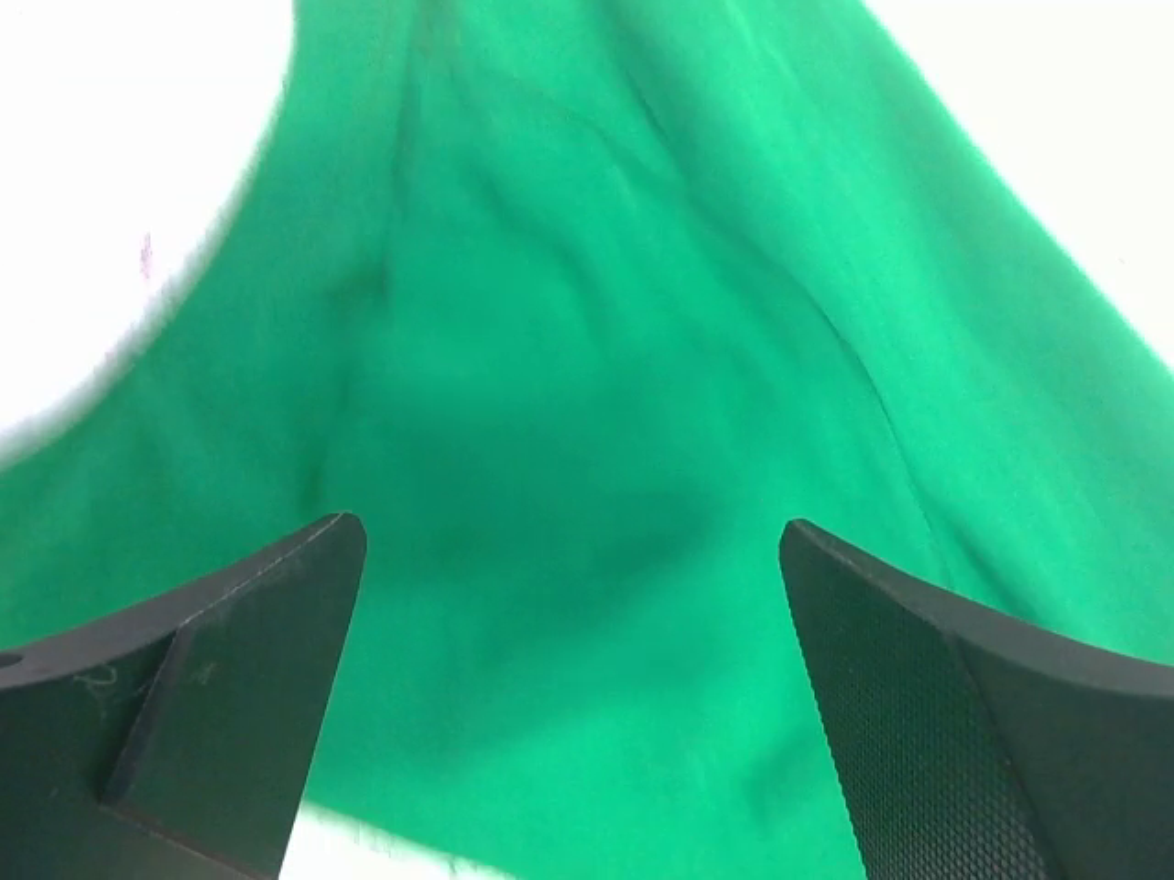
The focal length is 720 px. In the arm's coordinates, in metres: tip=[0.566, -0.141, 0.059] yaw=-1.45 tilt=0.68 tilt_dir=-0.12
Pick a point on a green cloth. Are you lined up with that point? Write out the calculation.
Green cloth: at (589, 292)
Where the gripper would land if it went straight down: (540, 484)
Offset right in the picture ≈ 0.012 m
Offset up in the picture ≈ 0.049 m
Picture right, in the arm's axes = (cos(yaw), sin(yaw)) = (cos(-1.45), sin(-1.45)) = (0.121, -0.993)
Picture up, in the arm's axes = (-sin(yaw), cos(yaw)) = (0.993, 0.121)
Move = offset right × picture right + offset up × picture up = 0.012 × (0.121, -0.993) + 0.049 × (0.993, 0.121) = (0.050, -0.006) m
Goal = tip + move = (0.566, -0.141) + (0.050, -0.006) = (0.616, -0.147) m
Distance to move = √(0.050² + (-0.006)²) = 0.050 m
Lined up (within 0.02 m)? 0.050 ≥ 0.02, so no
